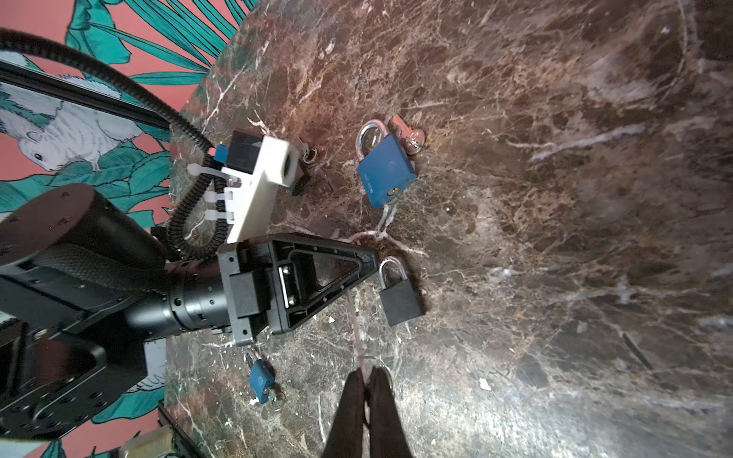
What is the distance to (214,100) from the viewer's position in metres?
0.507

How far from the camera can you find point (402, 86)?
0.220 metres

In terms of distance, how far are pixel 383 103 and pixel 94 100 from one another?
822 mm

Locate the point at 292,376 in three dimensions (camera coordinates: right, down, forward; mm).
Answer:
(-84, 155, 305)

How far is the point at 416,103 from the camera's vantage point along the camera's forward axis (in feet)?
0.691

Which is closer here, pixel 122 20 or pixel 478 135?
pixel 478 135

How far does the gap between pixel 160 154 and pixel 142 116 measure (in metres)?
0.097

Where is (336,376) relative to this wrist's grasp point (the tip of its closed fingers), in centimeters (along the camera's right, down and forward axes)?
(-2.6, 8.0, 16.3)

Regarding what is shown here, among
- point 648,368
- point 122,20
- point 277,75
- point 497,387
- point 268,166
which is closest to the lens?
point 648,368

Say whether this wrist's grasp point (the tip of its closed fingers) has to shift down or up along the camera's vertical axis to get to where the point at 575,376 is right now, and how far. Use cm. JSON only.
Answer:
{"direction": "down", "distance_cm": 2.0}

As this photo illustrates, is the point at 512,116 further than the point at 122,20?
No

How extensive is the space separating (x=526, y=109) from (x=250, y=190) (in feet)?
0.641

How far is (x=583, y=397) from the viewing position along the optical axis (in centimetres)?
13.7

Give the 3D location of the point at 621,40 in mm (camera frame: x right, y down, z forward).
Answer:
(134, -96, 133)

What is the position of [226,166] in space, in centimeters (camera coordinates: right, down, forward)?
(-10.5, -5.2, 19.8)

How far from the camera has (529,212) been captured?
15.7 centimetres

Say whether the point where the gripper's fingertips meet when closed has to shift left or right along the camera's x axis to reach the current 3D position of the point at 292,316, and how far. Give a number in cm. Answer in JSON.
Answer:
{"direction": "left", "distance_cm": 5.1}

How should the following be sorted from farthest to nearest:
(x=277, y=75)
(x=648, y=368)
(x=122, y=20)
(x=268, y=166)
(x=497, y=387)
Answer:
(x=122, y=20), (x=277, y=75), (x=268, y=166), (x=497, y=387), (x=648, y=368)

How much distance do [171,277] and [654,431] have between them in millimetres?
298

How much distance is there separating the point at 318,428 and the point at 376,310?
0.148 metres

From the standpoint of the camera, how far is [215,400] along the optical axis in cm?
44.6

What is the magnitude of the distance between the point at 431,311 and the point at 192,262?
191 millimetres

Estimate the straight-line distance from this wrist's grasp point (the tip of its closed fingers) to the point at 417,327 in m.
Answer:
0.117

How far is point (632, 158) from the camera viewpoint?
129mm

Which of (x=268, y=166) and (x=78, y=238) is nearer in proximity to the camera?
(x=78, y=238)

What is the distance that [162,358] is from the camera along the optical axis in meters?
0.699

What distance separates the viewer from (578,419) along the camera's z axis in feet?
0.452
